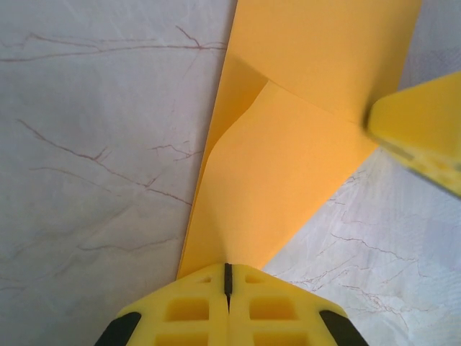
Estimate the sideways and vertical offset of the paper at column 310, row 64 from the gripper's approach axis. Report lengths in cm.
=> right by 2.8 cm / up by 6.4 cm
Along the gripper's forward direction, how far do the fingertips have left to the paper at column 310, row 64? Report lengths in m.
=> 0.037 m
